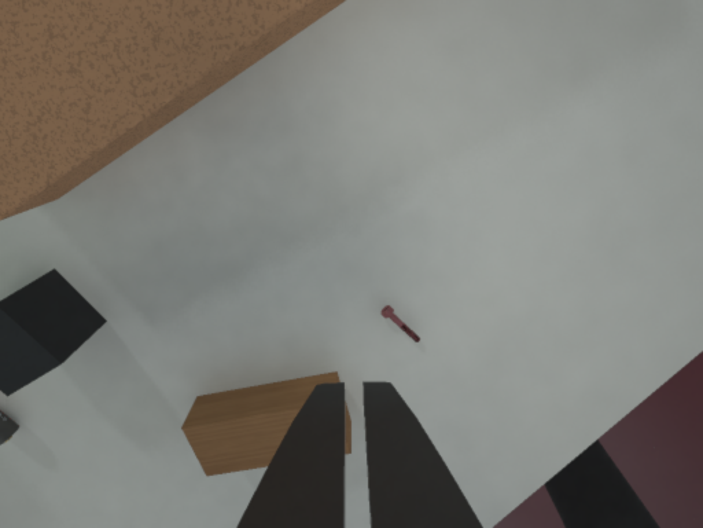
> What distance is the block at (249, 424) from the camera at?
175 millimeters
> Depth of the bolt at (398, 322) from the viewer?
174 millimeters
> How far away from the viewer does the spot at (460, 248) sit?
164 millimeters
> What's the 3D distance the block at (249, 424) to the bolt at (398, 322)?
81 millimeters
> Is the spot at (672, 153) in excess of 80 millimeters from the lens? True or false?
true
